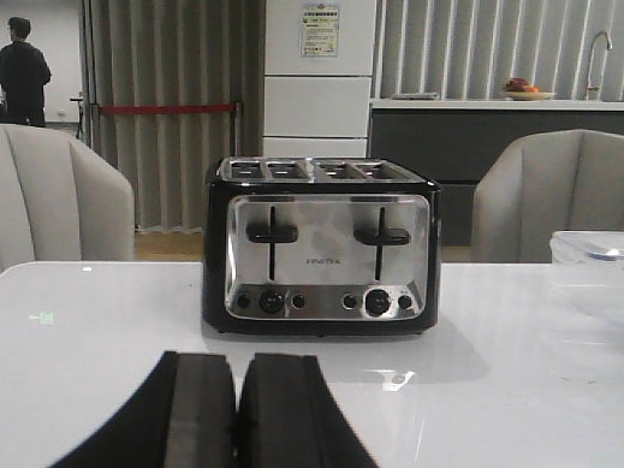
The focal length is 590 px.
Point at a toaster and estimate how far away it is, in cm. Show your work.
Position in the image: (324, 246)
Endpoints: (204, 243), (439, 249)
Span in the image = sqrt((439 - 204)**2 + (249 - 243)**2) = 235 px
True span ~ 24.9 cm
Depth = focal length * true span / span in the image = 590 * 24.9 / 235 = 62.5 cm
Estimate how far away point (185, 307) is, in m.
0.75
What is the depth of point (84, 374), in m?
0.58
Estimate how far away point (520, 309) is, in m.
0.75
